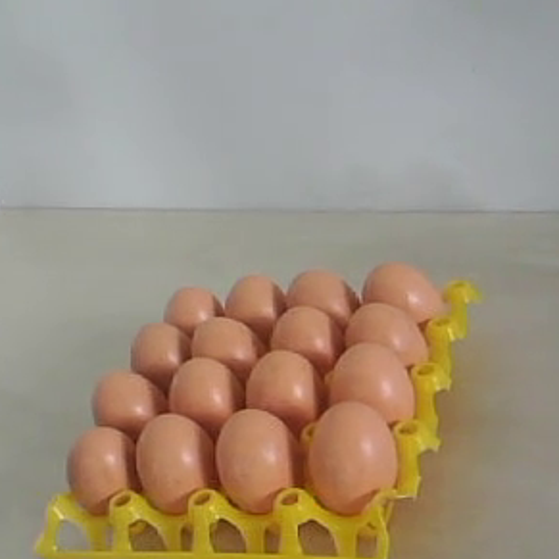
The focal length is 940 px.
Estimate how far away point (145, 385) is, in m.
0.551
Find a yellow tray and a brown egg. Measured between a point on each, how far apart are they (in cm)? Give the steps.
Yellow tray: pixel (335, 550), depth ~ 47.1 cm
Brown egg: pixel (352, 456), depth ~ 44.9 cm
Offset in the image plane ~ 4.8 cm
Depth offset = 47.1 - 44.9 = 2.2 cm
Straight-line distance = sqrt(offset in the image plane**2 + depth offset**2) = sqrt(4.8**2 + 2.2**2) = 5.3 cm
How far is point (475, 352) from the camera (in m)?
0.596
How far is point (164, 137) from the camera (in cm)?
88.0
